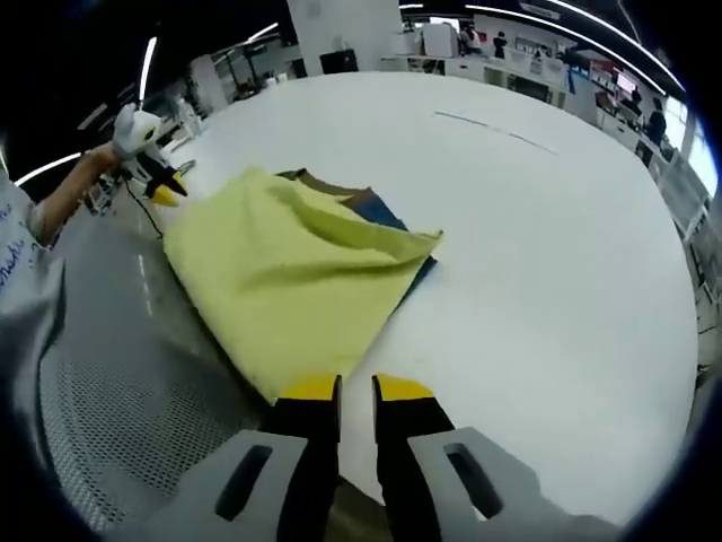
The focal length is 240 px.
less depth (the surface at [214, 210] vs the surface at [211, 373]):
the surface at [211, 373]
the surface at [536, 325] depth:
15.5 centimetres
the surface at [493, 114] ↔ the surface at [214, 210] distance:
63.2 centimetres
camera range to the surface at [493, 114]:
41.9 centimetres
